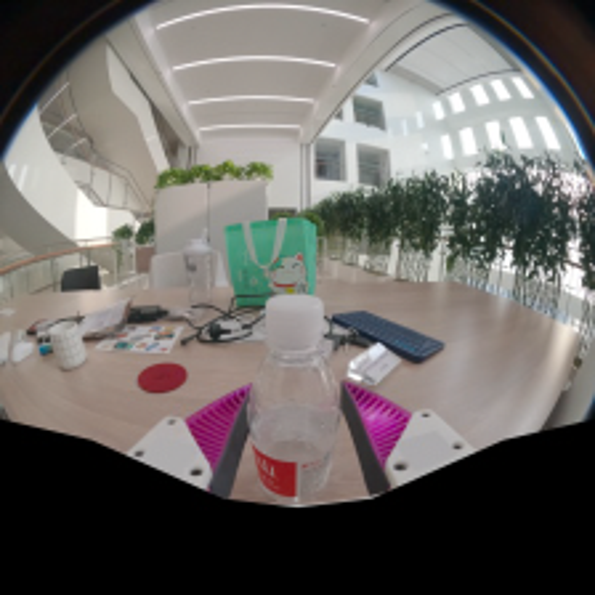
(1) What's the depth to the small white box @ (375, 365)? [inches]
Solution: 13.3 in
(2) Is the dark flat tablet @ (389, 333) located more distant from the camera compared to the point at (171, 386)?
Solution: yes
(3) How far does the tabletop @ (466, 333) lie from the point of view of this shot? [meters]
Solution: 0.477 m
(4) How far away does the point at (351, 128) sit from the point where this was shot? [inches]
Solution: 227.0 in
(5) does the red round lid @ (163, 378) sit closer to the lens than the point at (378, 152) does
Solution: yes
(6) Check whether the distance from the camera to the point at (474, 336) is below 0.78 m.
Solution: yes
